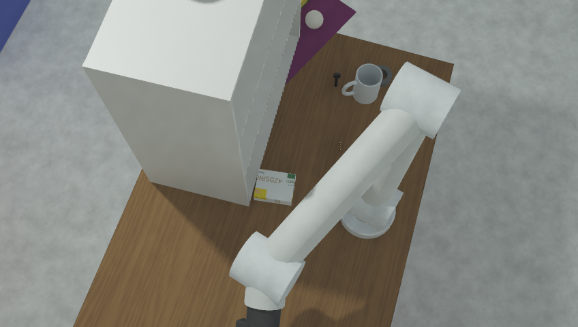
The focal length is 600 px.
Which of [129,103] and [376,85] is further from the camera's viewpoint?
[376,85]

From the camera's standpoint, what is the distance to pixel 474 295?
2.191 metres

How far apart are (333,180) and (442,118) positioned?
0.221m

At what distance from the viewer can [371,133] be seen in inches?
42.99

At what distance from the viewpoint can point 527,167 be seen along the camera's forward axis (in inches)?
93.78

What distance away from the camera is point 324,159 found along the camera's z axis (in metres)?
1.520

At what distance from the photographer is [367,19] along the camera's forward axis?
264.5 cm

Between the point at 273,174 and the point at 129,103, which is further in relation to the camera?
the point at 273,174

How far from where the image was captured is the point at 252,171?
1497 millimetres

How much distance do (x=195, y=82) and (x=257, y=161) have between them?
54.4 cm

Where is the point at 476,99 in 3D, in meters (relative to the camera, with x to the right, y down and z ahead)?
(0.775, -0.264, 2.496)

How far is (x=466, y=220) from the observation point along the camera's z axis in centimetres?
229.8

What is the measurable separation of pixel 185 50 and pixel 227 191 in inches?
18.74

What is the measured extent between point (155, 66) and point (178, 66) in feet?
0.125

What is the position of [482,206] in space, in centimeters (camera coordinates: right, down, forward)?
(74.4, 16.7, 231.9)

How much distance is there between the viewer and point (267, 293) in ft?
3.683

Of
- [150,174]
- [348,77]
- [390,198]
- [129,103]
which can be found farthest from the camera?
[348,77]

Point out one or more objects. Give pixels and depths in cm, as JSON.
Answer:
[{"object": "box", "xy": [275, 187], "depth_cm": 146.0}, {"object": "mug", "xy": [367, 78], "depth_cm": 158.0}, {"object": "ball", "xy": [314, 19], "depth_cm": 162.6}]
